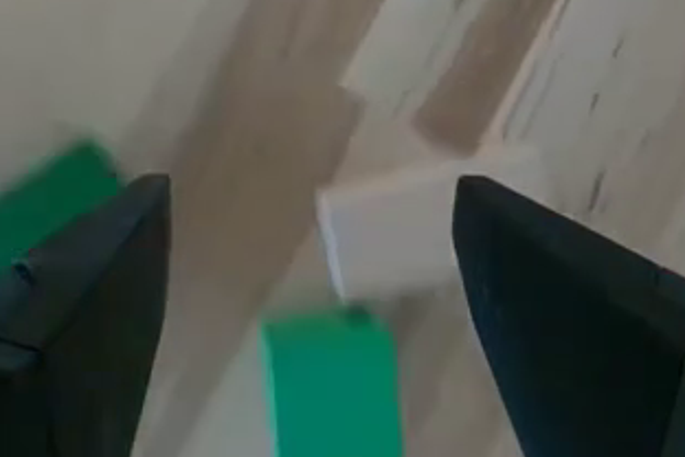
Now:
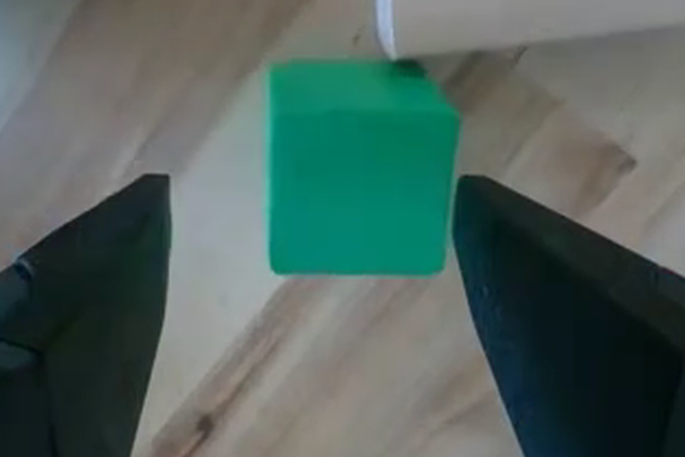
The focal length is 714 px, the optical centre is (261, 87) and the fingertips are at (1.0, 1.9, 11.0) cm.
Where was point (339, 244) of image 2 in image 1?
[327, 446]
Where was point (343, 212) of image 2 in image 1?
[327, 419]
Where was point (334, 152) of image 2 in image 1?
[316, 374]
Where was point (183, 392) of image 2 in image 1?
out of view
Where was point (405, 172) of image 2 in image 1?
[364, 383]
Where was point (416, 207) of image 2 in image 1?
[375, 410]
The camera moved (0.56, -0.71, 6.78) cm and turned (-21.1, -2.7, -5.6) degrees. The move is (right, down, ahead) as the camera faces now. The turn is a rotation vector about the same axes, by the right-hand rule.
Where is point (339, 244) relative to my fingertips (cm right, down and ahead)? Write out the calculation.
Same point in image 1: (327, 446)
Lens distortion: small
Without the rotation = (327, 446) rotated by (21.1, 2.7, 5.6) degrees = (333, 164)
Disparity in y = 164 - 244 = -80 px
Pixels from centre = 164 - 87 = 77 px
Depth = (focal length * move down - pixels from centre * move ahead) / disparity = (714 * (-0.71) - 77 * 6.78) / (-80) = (-506.94 - 522.06) / (-80) = -1029 / (-80) = 12.9 cm
Right of the camera = (x - centre x) * depth / focal length = (339 - 261) * 12.9 / 714 = 1.4 cm
Down from the camera = (y - centre y) * depth / focal length = (244 - 87) * 12.9 / 714 = 2.8 cm
From the fingertips = (right, down, depth) - fingertips = (1.4, 2.8, 12.9) - (1.0, 1.9, 11.0) = (0.4, 0.9, 1.9) cm
Would the fingertips close on that exact spot? no
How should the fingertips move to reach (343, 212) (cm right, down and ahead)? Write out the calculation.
Same point in image 1: (327, 419)
Lens distortion: small
Without the rotation = (327, 419) rotated by (21.1, 2.7, 5.6) degrees = (336, 142)
Disparity in y = 142 - 212 = -70 px
Pixels from centre = 142 - 87 = 55 px
Depth = (focal length * move down - pixels from centre * move ahead) / disparity = (714 * (-0.71) - 55 * 6.78) / (-70) = (-506.94 - 372.9) / (-70) = -879.84 / (-70) = 12.6 cm
Right of the camera = (x - centre x) * depth / focal length = (343 - 261) * 12.6 / 714 = 1.4 cm
Down from the camera = (y - centre y) * depth / focal length = (212 - 87) * 12.6 / 714 = 2.2 cm
From the fingertips = (right, down, depth) - fingertips = (1.4, 2.2, 12.6) - (1.0, 1.9, 11.0) = (0.4, 0.3, 1.6) cm
Would the fingertips close on that exact spot? maybe
